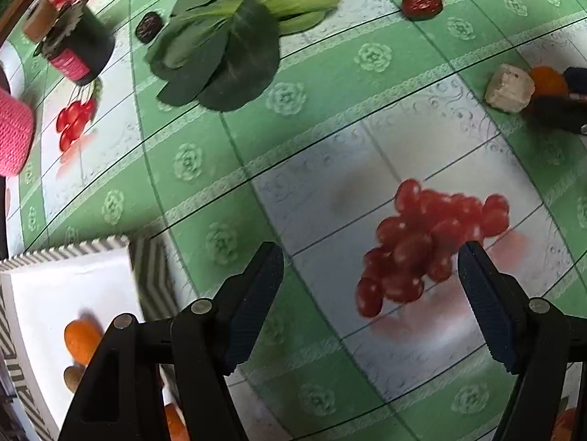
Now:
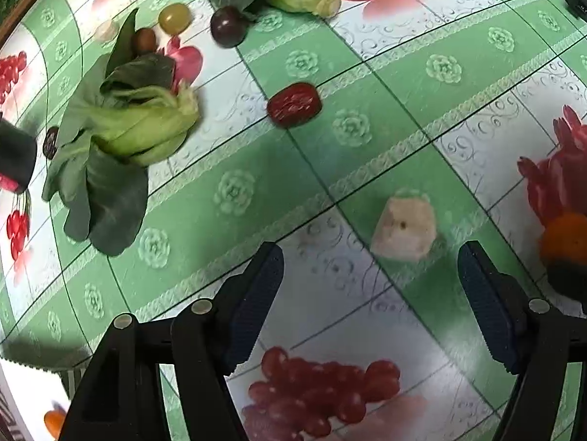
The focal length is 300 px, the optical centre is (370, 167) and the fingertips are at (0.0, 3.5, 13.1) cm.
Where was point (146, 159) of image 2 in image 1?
[288, 26]
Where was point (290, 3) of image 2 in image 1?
out of view
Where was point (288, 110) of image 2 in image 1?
[419, 6]
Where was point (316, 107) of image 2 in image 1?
[438, 9]
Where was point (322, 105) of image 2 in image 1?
[442, 9]
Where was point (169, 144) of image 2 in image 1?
[315, 16]
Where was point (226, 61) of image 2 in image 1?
out of view
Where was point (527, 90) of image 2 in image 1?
[570, 32]
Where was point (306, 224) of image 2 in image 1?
[435, 83]
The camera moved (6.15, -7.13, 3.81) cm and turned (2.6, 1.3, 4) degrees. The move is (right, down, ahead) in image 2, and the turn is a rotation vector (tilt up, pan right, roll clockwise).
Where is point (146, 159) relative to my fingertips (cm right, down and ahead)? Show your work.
Same point in image 1: (288, 26)
Lens distortion: too large to triangulate
Depth by eye ≈ 13.0 cm
Right of the camera ≈ -12.2 cm
Down from the camera ≈ -0.4 cm
From the fingertips = (right, down, depth) - fingertips = (-12.2, -0.4, 13.0) - (0.0, 3.5, 13.1) = (-12.2, -3.9, -0.1) cm
Is that point where the fingertips would close? no
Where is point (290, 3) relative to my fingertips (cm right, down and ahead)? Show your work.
Same point in image 1: out of view, so can't triangulate
Depth by eye ≈ 15.9 cm
Right of the camera ≈ -4.9 cm
Down from the camera ≈ -10.0 cm
From the fingertips = (right, down, depth) - fingertips = (-4.9, -10.0, 15.9) - (0.0, 3.5, 13.1) = (-4.9, -13.5, 2.8) cm
Is that point where the fingertips would close? no
